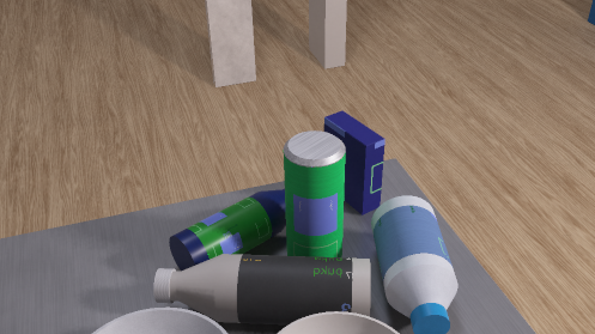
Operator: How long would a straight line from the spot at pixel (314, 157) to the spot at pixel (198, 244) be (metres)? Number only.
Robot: 0.140
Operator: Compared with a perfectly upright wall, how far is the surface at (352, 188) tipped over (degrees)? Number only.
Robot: 0
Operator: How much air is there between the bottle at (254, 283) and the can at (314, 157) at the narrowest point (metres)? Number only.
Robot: 0.014
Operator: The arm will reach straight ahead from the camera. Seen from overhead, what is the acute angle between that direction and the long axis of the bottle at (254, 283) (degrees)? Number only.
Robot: 86
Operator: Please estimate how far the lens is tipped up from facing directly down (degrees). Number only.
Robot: 55
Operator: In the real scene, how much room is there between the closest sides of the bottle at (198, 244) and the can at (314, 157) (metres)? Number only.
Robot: 0.015
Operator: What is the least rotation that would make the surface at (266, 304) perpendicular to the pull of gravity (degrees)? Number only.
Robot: 70
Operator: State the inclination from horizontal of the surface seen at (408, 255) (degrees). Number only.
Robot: 21
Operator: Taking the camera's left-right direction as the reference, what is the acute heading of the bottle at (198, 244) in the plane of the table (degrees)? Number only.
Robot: 41
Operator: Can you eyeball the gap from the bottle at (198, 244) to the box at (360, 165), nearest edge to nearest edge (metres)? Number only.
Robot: 0.046
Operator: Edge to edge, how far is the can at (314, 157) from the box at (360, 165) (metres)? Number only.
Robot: 0.059
